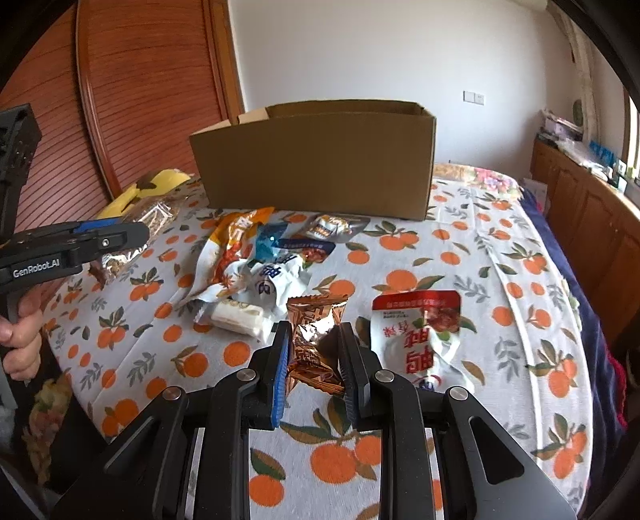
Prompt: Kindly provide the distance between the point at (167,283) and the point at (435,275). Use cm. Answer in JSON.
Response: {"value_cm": 26.5}

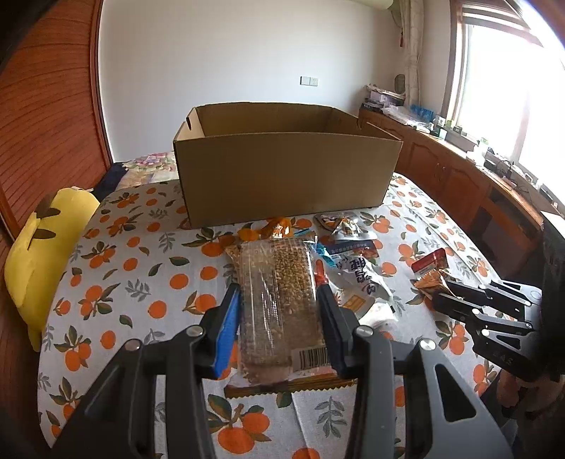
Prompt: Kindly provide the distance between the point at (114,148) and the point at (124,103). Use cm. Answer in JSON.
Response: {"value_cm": 45.9}

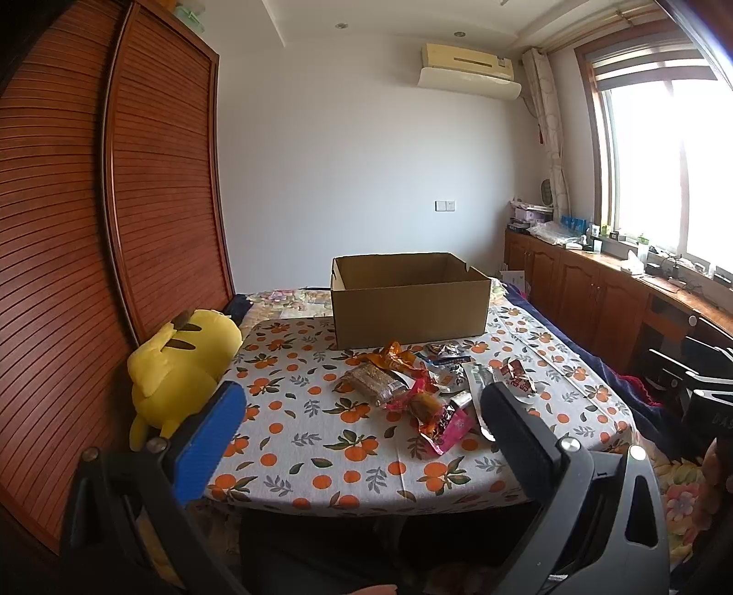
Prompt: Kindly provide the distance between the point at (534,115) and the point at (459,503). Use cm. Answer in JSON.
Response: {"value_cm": 285.5}

